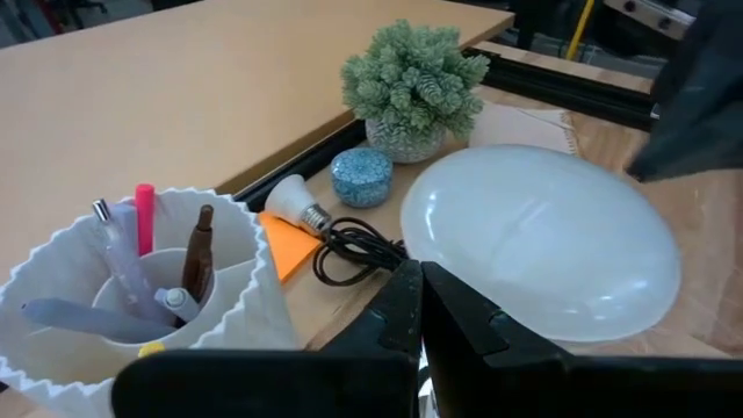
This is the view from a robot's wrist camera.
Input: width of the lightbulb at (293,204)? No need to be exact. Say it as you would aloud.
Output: Three centimetres
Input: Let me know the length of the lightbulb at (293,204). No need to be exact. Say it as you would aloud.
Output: Six centimetres
